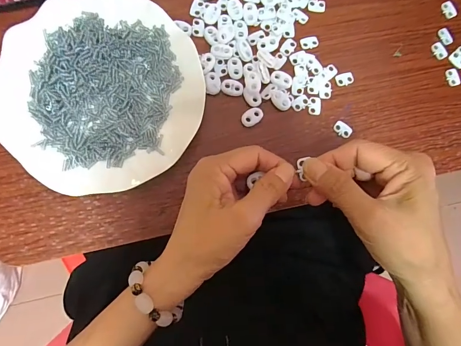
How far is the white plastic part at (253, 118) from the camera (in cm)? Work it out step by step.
Endpoints: (242, 123), (262, 110)
True size ~ 2.4 cm
Size in the image = sqrt((262 - 242)**2 + (123 - 110)**2) = 24 px
Focal length ~ 320 px
Depth = focal length * true size / size in the image = 320 * 2.4 / 24 = 32.0 cm
